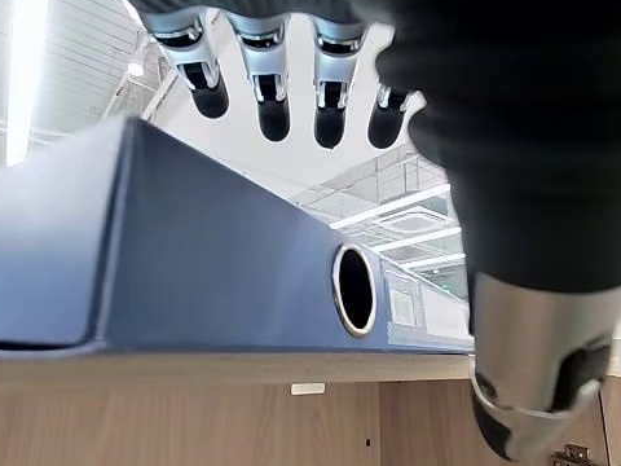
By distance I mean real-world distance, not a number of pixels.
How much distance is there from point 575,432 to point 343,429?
1.030 feet

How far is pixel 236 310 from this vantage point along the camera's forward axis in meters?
0.08

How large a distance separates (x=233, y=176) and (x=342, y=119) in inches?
4.48

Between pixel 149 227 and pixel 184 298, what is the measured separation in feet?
0.05

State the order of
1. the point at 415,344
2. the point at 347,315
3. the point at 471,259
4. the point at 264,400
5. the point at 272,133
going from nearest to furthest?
the point at 471,259 < the point at 347,315 < the point at 415,344 < the point at 272,133 < the point at 264,400

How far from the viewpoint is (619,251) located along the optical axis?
0.06 meters

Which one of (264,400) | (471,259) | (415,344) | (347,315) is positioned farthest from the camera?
(264,400)

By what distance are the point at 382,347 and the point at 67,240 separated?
0.328 ft

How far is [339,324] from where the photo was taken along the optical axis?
0.11 metres

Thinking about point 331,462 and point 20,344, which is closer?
point 20,344

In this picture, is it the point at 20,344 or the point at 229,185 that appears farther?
the point at 229,185

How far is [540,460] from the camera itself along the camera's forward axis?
0.52 meters

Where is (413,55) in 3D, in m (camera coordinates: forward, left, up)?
(0.062, -0.015, 0.027)

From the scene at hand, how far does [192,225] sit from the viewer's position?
0.240 ft

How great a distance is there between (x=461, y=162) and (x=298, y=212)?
0.04m

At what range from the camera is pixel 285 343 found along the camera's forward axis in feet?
0.30

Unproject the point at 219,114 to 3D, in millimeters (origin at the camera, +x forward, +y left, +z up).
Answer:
(180, 40, 52)

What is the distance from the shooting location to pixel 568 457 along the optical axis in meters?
0.50

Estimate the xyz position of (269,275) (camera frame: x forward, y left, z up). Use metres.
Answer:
(0.088, 0.009, -0.009)

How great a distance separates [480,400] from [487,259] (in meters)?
0.04

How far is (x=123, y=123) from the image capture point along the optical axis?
60 mm

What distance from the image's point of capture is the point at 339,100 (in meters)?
0.17

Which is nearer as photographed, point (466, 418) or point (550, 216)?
point (550, 216)
